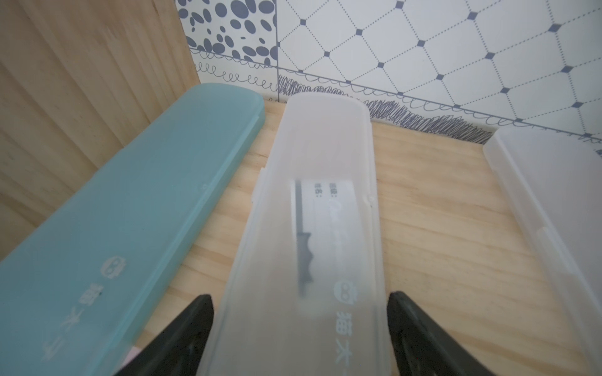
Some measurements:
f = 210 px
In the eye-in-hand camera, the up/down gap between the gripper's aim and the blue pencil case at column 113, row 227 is 1.9 cm up.
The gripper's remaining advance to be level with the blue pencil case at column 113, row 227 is 2.6 cm.
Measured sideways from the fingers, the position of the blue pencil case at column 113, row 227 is 9.8 cm to the left.
